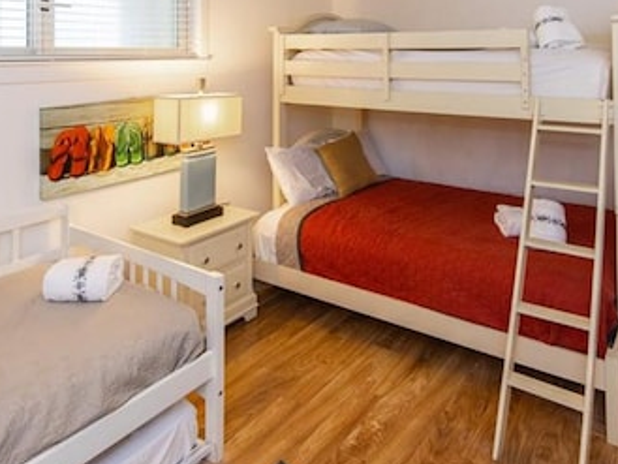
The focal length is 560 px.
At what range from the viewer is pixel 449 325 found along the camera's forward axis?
2.80 metres

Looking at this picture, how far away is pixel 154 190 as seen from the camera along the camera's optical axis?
3.34 metres

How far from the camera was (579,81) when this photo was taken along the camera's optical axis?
244cm

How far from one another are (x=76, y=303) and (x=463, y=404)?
1.74 m

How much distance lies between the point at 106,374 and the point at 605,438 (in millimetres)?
1993

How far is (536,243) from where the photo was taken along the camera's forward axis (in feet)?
7.76

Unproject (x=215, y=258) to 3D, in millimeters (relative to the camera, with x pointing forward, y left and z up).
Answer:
(3155, 509, -133)

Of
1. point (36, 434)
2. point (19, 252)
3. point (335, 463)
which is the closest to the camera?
point (36, 434)

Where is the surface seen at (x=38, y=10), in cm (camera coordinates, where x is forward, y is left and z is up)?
(273, 131, 108)

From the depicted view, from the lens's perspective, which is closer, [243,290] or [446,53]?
[446,53]

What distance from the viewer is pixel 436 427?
2505 millimetres

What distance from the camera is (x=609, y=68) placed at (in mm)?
2390

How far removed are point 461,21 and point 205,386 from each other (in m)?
3.12

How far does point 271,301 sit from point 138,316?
167 cm

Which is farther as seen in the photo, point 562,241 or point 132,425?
point 562,241

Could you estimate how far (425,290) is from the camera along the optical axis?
2817mm

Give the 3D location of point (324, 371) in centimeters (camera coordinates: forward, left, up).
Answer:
(296, -8, -70)

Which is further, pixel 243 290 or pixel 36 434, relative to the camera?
pixel 243 290

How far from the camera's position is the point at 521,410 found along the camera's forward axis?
2.61 metres

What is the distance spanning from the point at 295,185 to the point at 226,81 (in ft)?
2.71

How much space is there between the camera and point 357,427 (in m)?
2.52

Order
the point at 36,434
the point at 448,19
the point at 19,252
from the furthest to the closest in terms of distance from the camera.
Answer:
the point at 448,19, the point at 19,252, the point at 36,434

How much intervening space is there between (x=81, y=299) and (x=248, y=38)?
2209 mm
